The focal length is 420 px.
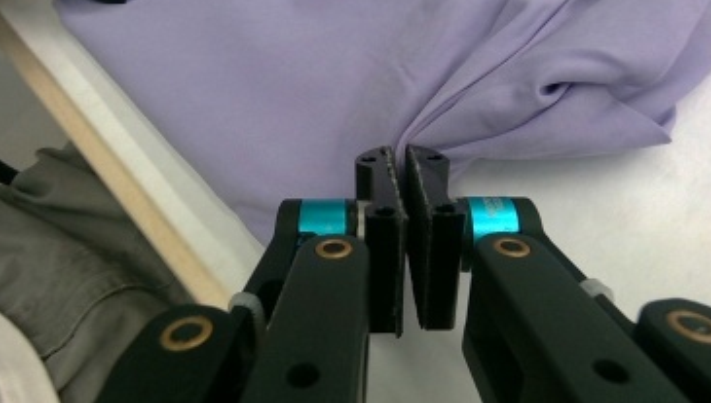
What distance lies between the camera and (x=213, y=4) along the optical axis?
157mm

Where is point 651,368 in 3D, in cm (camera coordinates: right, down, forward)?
(3.2, 1.8, 4.5)

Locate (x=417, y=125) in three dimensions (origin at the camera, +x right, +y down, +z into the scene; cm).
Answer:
(1.6, -1.9, 10.6)

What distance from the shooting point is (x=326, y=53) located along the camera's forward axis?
0.440ft

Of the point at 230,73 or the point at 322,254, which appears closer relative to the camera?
the point at 322,254

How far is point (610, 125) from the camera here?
9.9 centimetres

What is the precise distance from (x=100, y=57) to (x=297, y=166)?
0.113 metres

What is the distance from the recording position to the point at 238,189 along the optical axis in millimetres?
119

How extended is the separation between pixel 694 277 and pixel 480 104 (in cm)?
6.6

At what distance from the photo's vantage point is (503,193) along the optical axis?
0.113 m

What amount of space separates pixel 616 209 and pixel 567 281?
6.7 centimetres

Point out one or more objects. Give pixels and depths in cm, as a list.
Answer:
- purple garment [341, 80]: 12.9 cm

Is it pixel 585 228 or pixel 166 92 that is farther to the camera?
pixel 166 92

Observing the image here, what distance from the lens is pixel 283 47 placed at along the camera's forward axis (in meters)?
0.138

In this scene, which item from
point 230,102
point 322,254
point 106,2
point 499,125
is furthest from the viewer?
point 106,2

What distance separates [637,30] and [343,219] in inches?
3.51

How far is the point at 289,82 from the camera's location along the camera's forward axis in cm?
13.2

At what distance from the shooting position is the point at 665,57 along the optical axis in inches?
4.04
